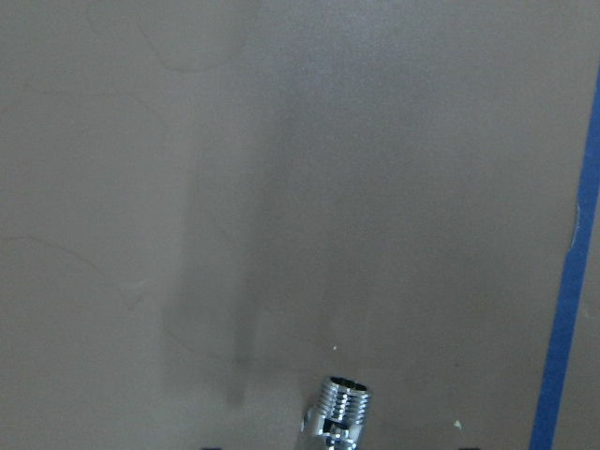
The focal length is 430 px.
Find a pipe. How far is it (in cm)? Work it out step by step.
Location: (339, 412)
Edge pixels: (311, 407), (364, 422)
Size in pixels = sqrt((364 - 311)^2 + (422 - 407)^2) = 55 px
True size: about 2.2 cm
Distance from the camera = focal length * true size / size in pixels = 430 * 2.2 / 55 = 17.2 cm
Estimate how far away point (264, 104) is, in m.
0.205
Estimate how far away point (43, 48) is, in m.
0.206
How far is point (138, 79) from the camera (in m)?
0.205
